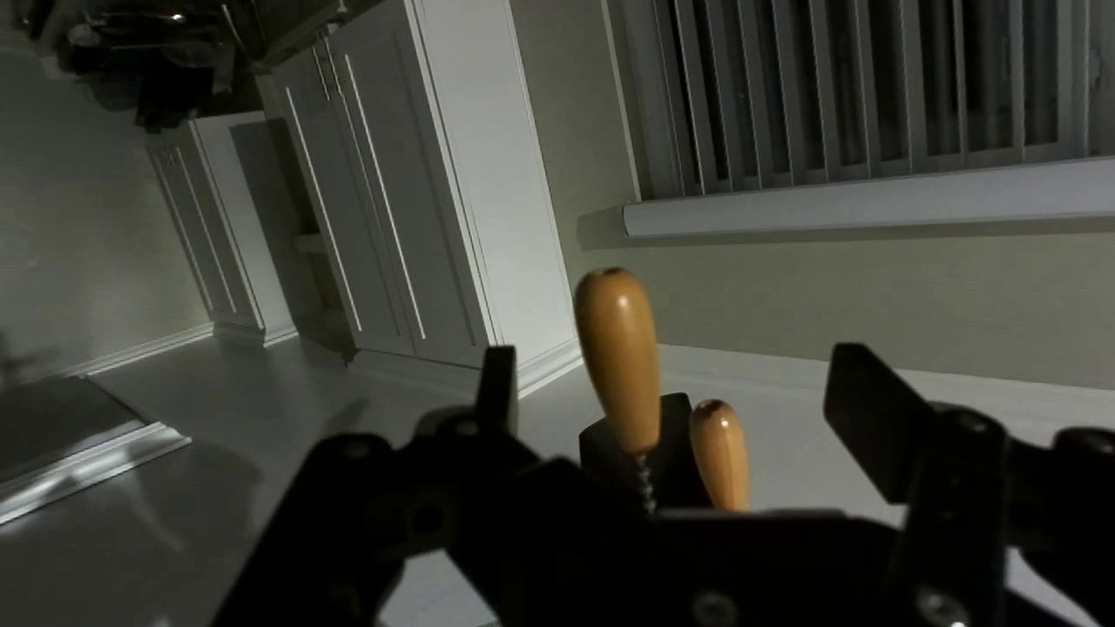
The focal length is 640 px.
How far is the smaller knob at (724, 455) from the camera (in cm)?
18.5
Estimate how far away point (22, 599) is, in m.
1.313
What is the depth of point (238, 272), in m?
3.219
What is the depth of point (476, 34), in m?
1.762
